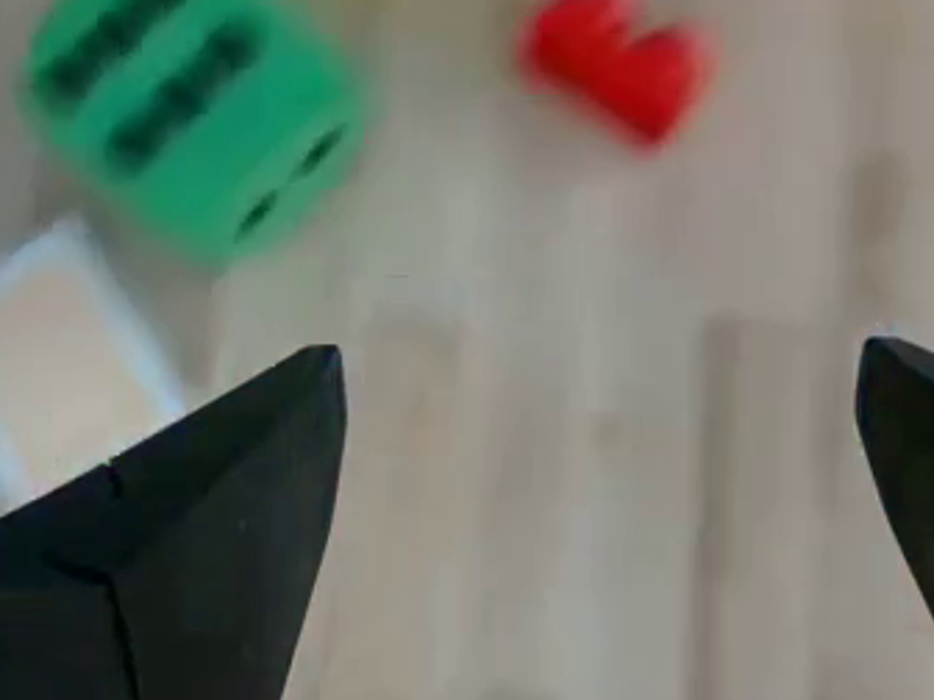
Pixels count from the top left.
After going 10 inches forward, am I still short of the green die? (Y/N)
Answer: N.
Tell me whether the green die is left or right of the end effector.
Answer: Left.
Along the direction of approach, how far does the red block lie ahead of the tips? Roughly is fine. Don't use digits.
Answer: Nine inches.
